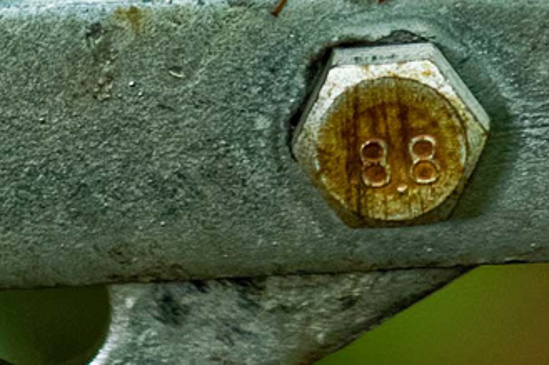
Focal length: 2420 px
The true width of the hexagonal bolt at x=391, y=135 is thirteen millimetres.
